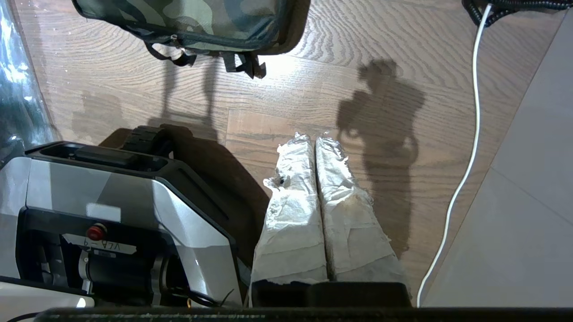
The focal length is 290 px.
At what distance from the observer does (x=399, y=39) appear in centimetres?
57.1

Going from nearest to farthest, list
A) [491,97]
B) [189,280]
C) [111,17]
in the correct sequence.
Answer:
[111,17] < [189,280] < [491,97]

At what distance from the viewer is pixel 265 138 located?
677mm

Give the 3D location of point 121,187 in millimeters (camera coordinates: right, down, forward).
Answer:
(-262, 38, 453)

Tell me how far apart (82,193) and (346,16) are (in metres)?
0.57

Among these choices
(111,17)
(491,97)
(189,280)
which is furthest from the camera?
(491,97)

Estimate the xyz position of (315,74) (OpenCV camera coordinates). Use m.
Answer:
(0.058, -0.187, 0.610)

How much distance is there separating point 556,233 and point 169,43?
0.70 metres

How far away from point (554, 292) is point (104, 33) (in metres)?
0.96

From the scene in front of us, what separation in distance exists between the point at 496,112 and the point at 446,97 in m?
0.11

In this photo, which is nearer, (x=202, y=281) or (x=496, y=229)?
(x=202, y=281)

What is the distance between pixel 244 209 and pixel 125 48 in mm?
441

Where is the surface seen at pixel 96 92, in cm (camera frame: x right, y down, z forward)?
(-44.8, -16.5, 67.0)

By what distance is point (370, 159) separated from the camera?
67.4cm

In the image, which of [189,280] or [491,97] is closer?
[189,280]

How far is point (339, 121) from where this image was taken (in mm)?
645

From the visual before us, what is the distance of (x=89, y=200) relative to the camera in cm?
46.9

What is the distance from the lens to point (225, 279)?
1.728 ft

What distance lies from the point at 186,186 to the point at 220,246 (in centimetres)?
11.8

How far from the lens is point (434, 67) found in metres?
0.58

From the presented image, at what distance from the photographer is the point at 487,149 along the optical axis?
644 mm

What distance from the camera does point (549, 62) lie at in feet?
1.79
